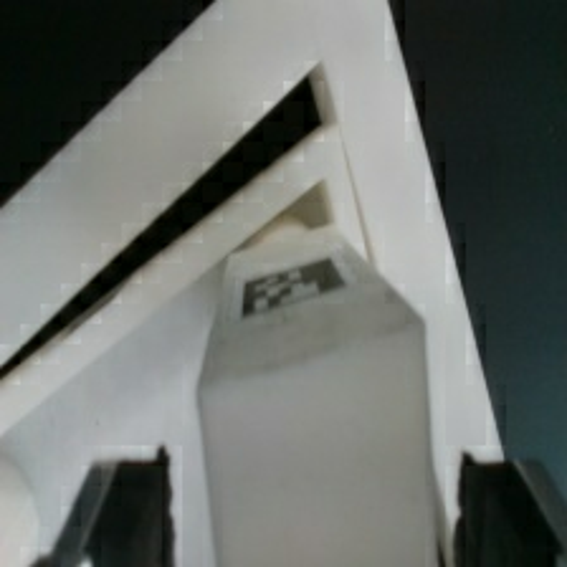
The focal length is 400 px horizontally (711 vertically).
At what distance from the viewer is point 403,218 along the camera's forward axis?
0.117m

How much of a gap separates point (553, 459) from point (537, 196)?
6.1 centimetres

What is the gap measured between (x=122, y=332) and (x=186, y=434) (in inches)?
1.55

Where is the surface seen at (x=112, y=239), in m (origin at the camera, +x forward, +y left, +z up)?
(0.114, 0.050, 0.006)

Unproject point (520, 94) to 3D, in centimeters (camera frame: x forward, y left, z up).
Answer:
(14.5, -8.4, 3.7)

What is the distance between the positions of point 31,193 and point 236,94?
0.194ft

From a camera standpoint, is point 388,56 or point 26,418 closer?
point 388,56

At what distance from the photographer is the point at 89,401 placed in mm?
144

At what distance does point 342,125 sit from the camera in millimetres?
113

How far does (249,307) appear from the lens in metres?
0.081

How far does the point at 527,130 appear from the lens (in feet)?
0.480

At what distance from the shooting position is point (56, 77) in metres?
0.133

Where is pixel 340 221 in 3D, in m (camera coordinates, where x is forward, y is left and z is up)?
(0.117, -0.016, 0.009)

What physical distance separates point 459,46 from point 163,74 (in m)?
0.101

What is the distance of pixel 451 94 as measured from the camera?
14.3 cm

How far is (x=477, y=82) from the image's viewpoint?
143mm

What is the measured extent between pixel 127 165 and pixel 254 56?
39mm

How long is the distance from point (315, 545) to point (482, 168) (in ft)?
0.387

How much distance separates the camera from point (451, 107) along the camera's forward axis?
14.4 centimetres

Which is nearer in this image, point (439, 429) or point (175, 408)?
point (439, 429)

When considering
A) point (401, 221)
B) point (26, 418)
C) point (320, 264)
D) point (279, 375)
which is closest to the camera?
point (279, 375)

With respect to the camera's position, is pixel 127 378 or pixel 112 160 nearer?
pixel 112 160

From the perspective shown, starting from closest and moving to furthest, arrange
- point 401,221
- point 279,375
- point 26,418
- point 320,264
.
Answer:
1. point 279,375
2. point 320,264
3. point 401,221
4. point 26,418
